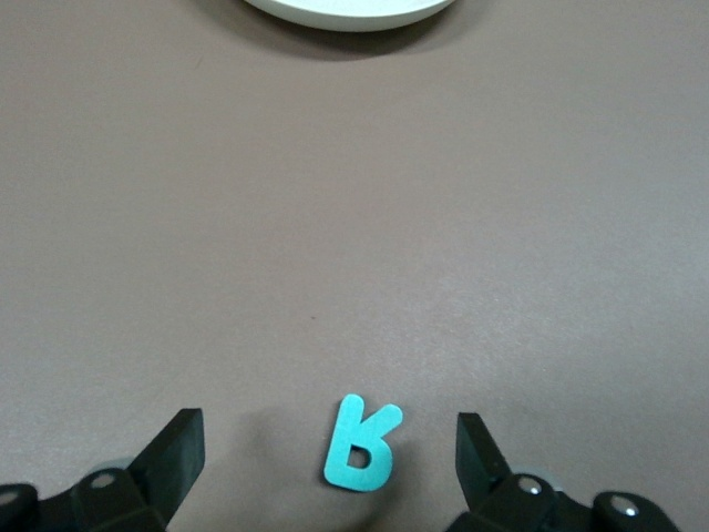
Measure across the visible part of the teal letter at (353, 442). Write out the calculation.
Real size ~ 2.4 cm
Endpoints: (333, 437), (392, 452)
Size in pixels = sqrt((392 - 333)**2 + (452 - 437)**2) = 61 px
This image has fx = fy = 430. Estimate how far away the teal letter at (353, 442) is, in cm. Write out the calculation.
Depth = focal length * real size / size in pixels = 430 * 2.4 / 61 = 16.9 cm
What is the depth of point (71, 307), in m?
0.181
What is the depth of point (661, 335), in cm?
21.2
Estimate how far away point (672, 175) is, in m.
0.253
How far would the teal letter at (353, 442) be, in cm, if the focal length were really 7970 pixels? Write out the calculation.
Depth = focal length * real size / size in pixels = 7970 * 2.4 / 61 = 313.6 cm
